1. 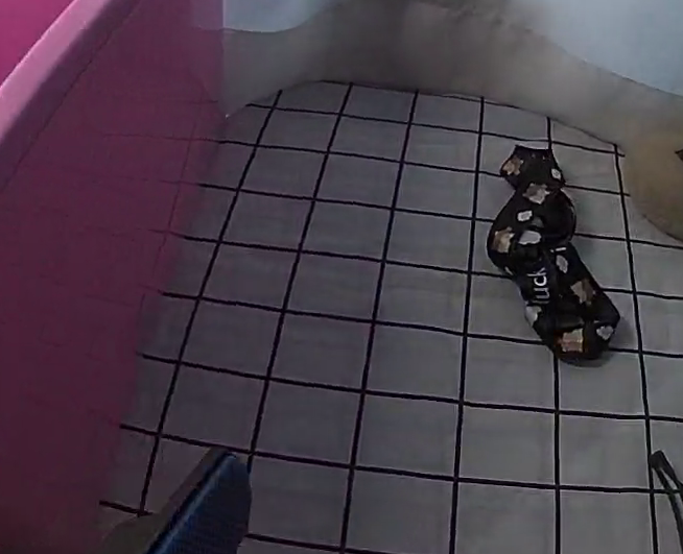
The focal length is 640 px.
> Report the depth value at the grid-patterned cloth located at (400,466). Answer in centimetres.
27.8
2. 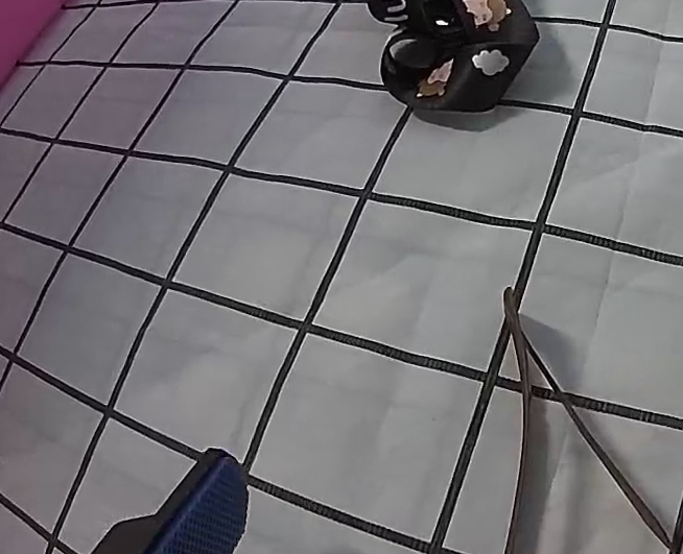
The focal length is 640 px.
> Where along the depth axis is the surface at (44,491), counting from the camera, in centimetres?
15.6
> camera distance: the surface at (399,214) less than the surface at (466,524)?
Nope
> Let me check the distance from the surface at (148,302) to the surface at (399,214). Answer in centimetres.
7.3
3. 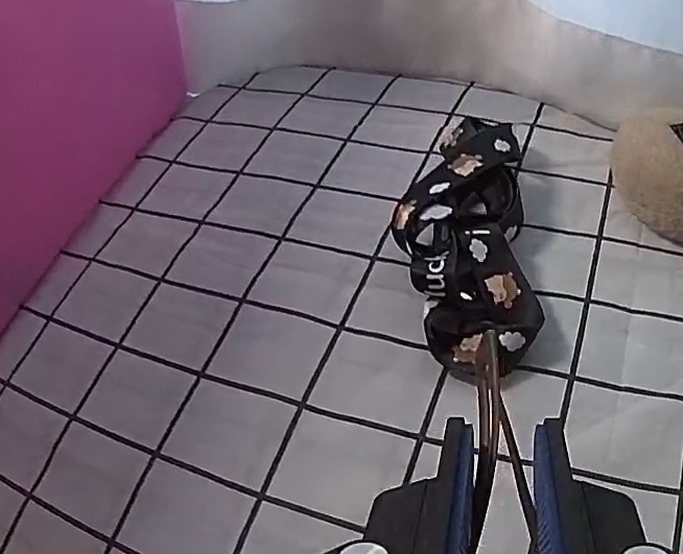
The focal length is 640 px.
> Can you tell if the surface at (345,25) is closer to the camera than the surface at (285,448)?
Nope
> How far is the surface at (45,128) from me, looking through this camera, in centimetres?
27.7
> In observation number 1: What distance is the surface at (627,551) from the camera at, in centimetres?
24.6
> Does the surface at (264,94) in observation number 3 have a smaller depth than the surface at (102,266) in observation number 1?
Nope
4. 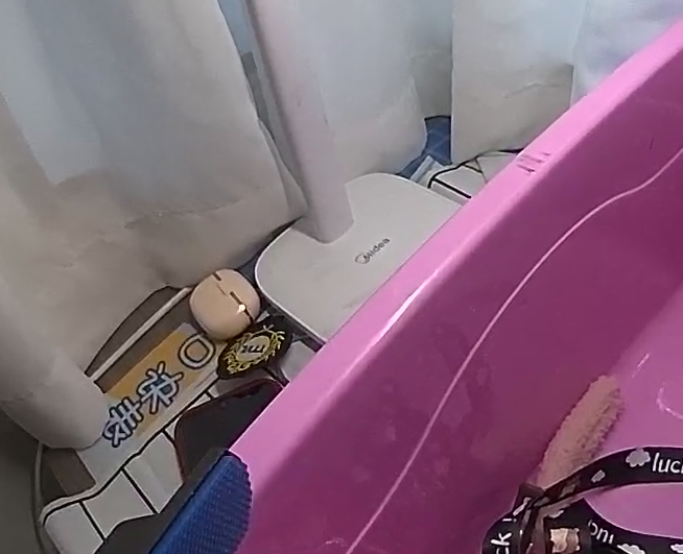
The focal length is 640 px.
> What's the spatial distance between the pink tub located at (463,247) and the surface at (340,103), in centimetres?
24.9
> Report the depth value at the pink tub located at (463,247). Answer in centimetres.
18.6
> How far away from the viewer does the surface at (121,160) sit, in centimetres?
38.4
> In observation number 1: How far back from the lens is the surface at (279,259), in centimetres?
34.7
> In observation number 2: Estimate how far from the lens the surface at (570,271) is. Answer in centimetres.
13.9
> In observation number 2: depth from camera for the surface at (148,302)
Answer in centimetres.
17.4
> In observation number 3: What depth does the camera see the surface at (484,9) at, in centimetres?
33.6
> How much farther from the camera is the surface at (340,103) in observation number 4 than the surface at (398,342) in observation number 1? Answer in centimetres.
9.4
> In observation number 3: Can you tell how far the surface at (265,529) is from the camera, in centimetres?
20.5
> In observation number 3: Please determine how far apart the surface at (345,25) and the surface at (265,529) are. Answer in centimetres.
30.0
